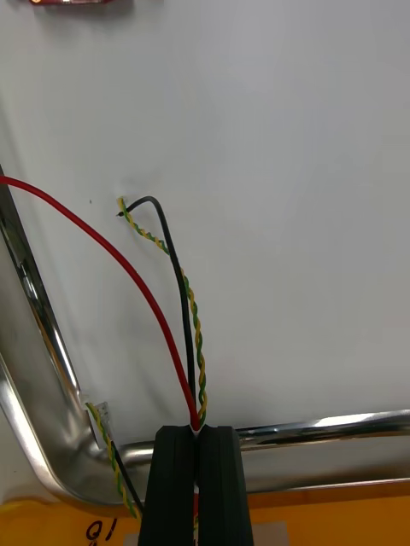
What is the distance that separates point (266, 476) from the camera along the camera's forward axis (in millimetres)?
174

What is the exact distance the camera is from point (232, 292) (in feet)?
0.526

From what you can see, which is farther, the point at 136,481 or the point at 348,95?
the point at 136,481

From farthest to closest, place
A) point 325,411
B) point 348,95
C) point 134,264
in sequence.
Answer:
point 325,411 > point 134,264 > point 348,95

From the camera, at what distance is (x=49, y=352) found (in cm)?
17.1

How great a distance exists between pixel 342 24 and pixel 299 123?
0.117ft

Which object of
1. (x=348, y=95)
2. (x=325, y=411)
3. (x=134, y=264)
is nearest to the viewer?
(x=348, y=95)

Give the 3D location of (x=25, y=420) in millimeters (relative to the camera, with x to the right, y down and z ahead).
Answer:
(-82, 70, 158)

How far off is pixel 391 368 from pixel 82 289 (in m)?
0.161

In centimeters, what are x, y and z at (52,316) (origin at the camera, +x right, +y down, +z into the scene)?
(-7.3, 2.2, 16.9)

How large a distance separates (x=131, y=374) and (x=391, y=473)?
0.138m

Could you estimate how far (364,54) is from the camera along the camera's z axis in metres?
0.125

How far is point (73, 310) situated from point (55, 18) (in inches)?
4.84

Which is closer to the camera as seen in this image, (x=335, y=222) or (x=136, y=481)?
(x=335, y=222)

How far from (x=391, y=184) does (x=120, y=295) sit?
13.0 cm

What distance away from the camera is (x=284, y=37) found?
124 mm

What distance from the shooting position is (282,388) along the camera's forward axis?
0.587ft

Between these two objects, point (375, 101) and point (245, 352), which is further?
point (245, 352)

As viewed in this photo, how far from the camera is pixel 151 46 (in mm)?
127

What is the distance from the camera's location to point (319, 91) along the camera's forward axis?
0.129m

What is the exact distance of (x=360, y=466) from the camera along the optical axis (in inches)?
6.63

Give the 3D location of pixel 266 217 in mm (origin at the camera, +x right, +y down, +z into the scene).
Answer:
(30, -24, 147)

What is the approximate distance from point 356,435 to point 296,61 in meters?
0.183
